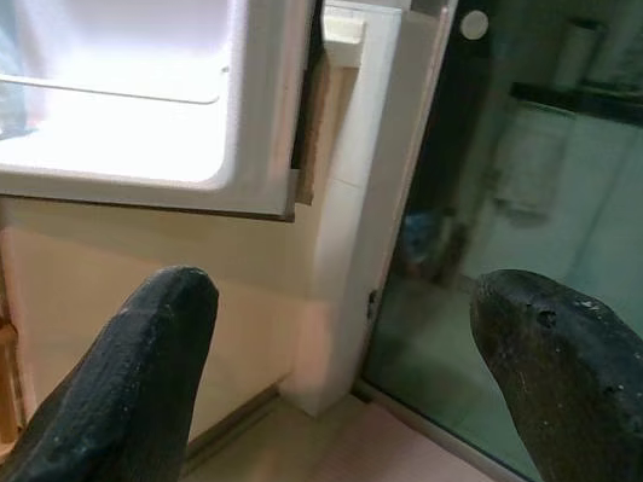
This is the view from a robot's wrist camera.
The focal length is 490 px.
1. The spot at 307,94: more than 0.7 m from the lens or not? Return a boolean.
False
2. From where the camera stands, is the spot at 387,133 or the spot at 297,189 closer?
The spot at 297,189
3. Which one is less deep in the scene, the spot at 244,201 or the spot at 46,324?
The spot at 244,201
